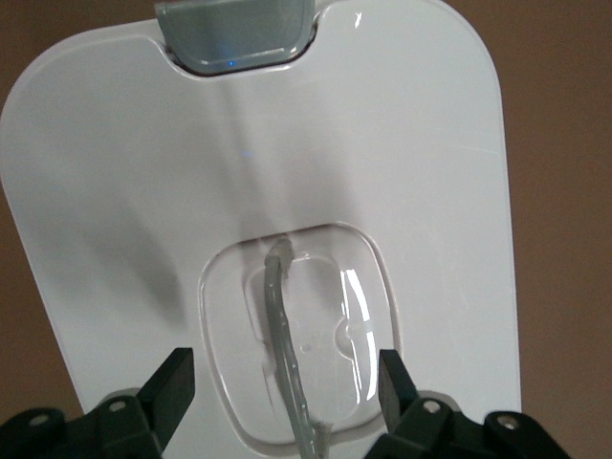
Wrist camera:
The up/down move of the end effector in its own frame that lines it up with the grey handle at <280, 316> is 1.9 cm up.
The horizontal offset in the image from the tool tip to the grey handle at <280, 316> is 0.4 cm left.
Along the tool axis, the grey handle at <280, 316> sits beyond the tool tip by 2.1 cm.
